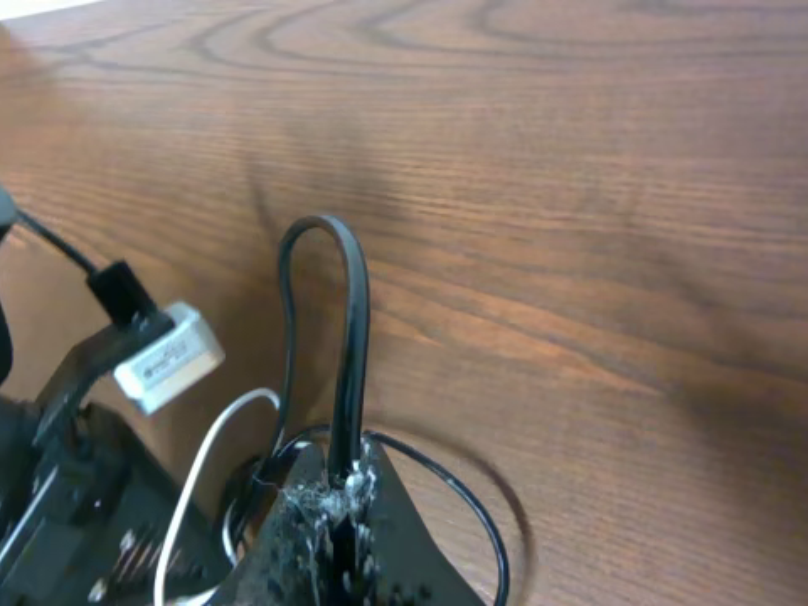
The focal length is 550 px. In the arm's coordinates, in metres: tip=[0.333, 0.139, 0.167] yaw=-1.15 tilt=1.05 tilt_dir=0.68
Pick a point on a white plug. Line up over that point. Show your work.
White plug: pixel (182, 356)
Going straight down, the gripper lands at: (497, 584)
Gap right in the image: about -0.097 m
Gap up in the image: about 0.079 m
Image right, in the arm's axes = (cos(yaw), sin(yaw)) = (cos(-1.15), sin(-1.15)) = (0.408, -0.913)
Image up, in the arm's axes = (-sin(yaw), cos(yaw)) = (0.913, 0.408)
Move = gap right * image right + gap up * image up = -0.097 * (0.408, -0.913) + 0.079 * (0.913, 0.408) = (0.033, 0.121) m
Target = tip + move = (0.333, 0.139) + (0.033, 0.121) = (0.366, 0.260) m
Distance to move = sqrt(0.033^2 + 0.121^2) = 0.125 m
Lined up before the move (within 0.02 m)? 0.125 >= 0.02, so no
